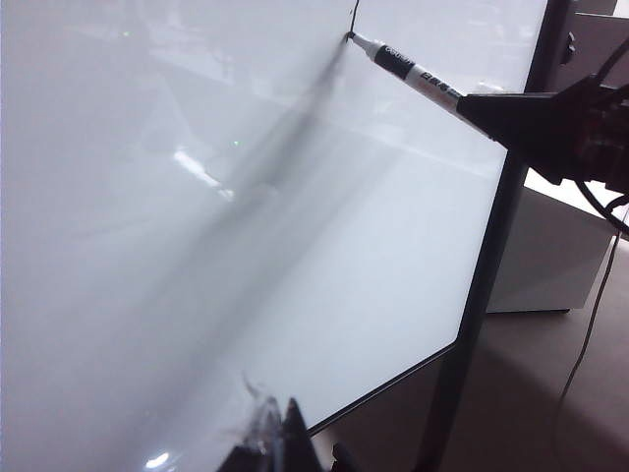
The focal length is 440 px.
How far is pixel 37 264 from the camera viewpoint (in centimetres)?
27.0

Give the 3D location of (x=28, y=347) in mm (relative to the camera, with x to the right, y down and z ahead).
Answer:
(-191, 71, 289)

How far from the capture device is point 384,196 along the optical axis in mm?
451

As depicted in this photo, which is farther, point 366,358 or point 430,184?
point 366,358

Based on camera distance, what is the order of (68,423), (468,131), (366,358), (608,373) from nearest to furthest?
1. (68,423)
2. (468,131)
3. (366,358)
4. (608,373)

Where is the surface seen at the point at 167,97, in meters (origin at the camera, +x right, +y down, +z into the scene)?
(-0.095, -0.086, 0.275)

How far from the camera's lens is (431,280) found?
58.5 cm

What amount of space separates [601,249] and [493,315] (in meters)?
0.517

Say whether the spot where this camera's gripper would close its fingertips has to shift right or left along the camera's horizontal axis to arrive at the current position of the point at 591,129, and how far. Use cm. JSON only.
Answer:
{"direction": "right", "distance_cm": 15.3}

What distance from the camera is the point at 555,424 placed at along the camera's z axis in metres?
1.410

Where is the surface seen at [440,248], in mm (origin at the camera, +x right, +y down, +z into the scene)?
(149, 14, 562)

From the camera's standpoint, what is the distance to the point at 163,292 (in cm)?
33.6

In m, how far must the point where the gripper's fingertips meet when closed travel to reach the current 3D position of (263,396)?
0.398

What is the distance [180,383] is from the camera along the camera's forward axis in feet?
1.270

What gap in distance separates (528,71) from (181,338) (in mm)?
465

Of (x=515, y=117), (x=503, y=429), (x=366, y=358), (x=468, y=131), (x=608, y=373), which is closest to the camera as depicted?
(x=515, y=117)

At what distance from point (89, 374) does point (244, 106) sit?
0.223 metres

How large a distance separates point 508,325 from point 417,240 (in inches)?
59.46

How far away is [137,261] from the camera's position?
311mm

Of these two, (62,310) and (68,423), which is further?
(68,423)

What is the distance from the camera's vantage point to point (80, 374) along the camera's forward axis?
12.68 inches

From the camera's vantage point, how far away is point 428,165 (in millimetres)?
472

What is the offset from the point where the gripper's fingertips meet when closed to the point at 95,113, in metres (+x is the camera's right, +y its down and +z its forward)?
(-0.119, -0.108, 0.158)

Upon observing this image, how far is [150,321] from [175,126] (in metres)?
0.149

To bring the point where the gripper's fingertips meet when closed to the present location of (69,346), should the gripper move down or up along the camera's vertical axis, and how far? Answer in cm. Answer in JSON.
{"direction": "down", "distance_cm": 3.7}

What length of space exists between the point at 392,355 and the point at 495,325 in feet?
4.557

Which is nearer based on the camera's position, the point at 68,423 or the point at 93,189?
the point at 93,189
